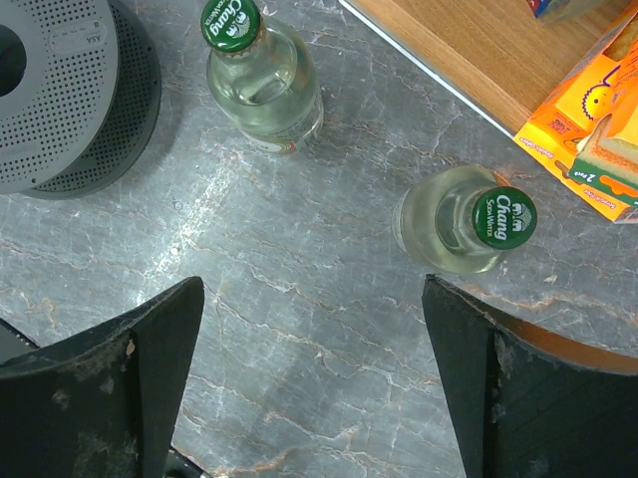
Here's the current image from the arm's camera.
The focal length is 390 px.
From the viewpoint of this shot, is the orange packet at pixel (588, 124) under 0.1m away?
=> no
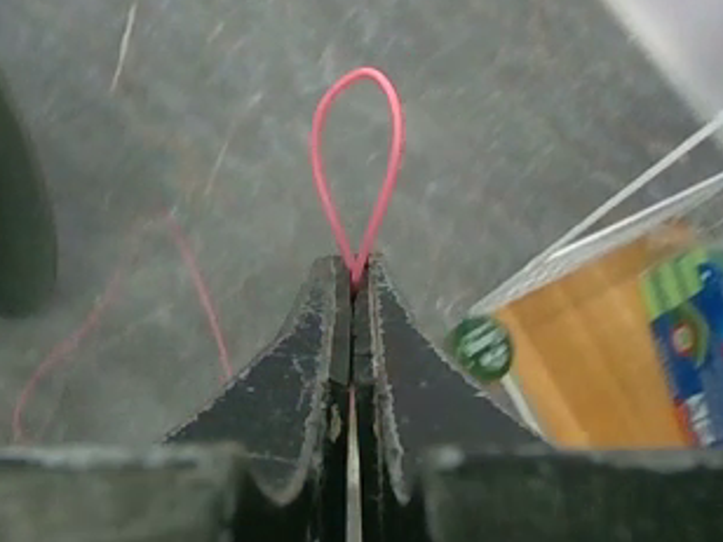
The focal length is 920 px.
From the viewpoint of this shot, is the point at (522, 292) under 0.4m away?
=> no
